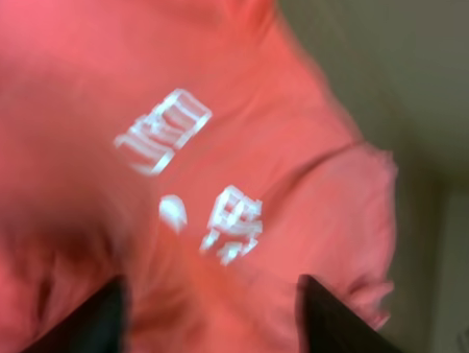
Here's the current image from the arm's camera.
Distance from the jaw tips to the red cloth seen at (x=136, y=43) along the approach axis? About 17.3 cm.
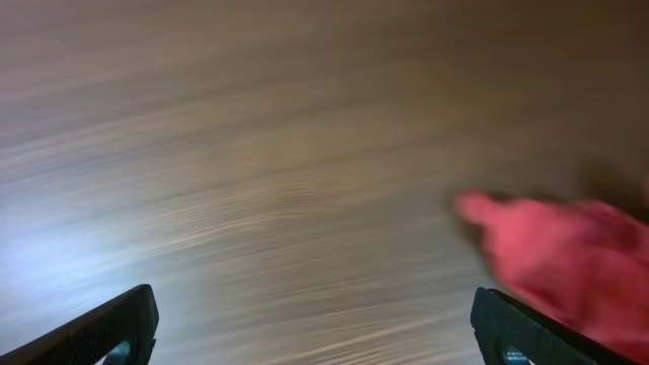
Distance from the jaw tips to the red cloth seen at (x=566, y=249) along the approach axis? About 17.0 cm.
